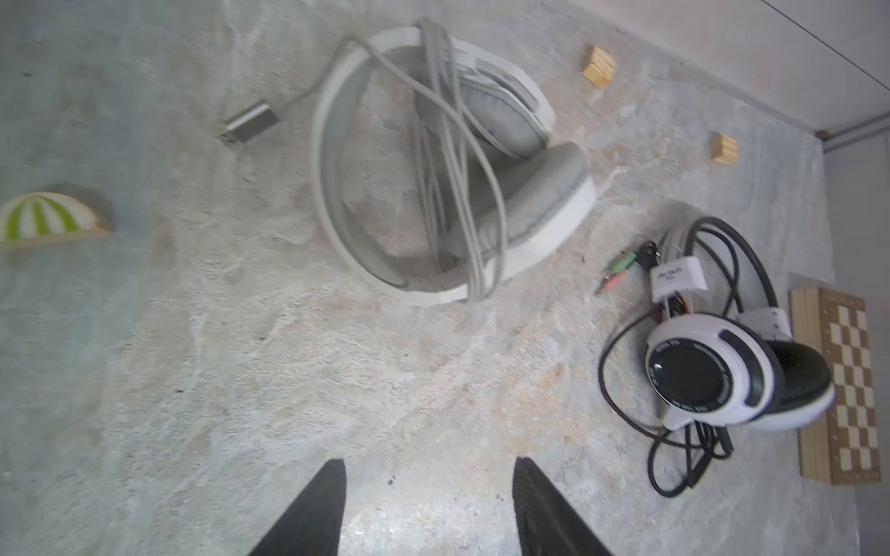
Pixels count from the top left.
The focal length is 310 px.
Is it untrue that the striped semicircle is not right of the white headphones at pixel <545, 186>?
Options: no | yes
no
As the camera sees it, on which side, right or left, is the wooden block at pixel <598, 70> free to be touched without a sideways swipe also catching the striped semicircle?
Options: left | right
right
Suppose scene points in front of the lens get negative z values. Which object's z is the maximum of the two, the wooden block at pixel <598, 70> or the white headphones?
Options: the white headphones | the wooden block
the white headphones
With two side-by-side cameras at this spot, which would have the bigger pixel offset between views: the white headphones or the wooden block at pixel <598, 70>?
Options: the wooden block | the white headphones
the white headphones
